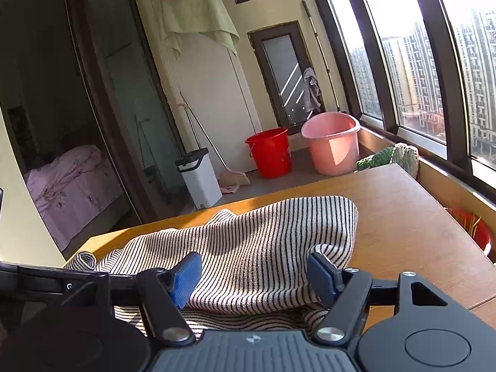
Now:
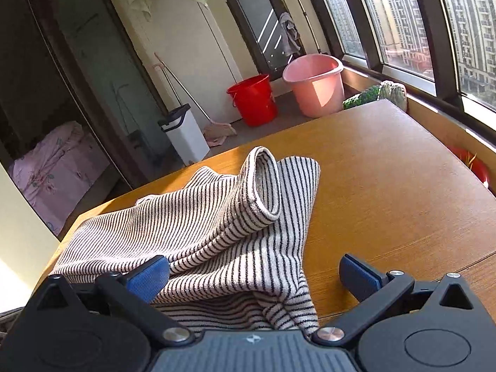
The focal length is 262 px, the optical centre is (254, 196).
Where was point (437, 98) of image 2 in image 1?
[447, 161]
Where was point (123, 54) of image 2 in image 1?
[150, 88]
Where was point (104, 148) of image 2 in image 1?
[120, 177]
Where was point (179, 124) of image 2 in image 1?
[195, 167]
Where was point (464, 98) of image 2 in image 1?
[473, 161]
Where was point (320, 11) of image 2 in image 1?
[342, 68]
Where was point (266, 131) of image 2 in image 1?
[279, 185]
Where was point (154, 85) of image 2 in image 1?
[176, 124]
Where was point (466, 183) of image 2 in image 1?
[461, 243]
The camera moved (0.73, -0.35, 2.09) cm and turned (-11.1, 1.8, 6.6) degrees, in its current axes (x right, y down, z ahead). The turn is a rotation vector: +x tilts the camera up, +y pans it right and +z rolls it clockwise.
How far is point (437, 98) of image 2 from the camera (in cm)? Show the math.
Match in image 1: (447, 161)
Lens distortion: too large to triangulate
Depth ≈ 80.5 cm
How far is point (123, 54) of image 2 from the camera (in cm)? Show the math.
Match in image 1: (150, 88)
Lens distortion: too large to triangulate
Depth ≈ 174.5 cm
